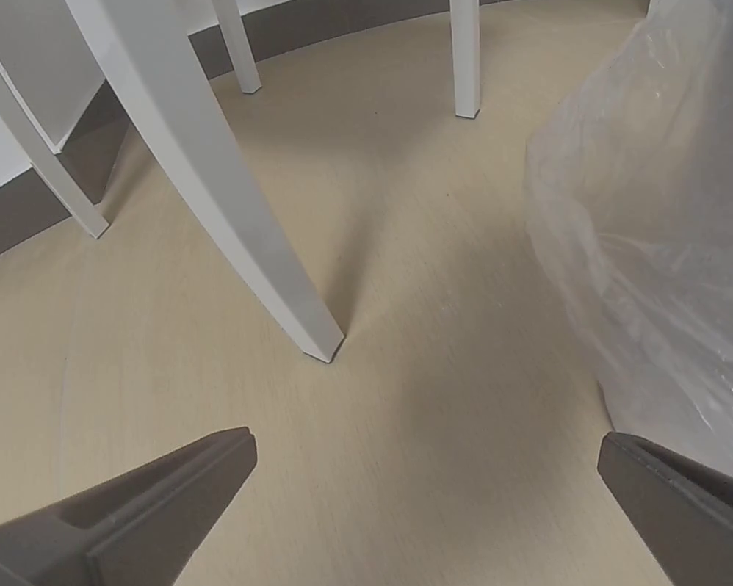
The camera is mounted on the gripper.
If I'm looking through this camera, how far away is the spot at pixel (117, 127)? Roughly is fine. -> 0.57m.
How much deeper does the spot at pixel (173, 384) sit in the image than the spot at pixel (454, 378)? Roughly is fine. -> 0.04m.
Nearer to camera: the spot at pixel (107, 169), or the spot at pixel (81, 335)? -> The spot at pixel (81, 335).
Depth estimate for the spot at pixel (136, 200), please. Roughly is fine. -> 0.47m.
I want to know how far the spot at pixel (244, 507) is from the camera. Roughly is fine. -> 0.24m.
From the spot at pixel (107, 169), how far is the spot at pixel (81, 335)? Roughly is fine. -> 0.30m.
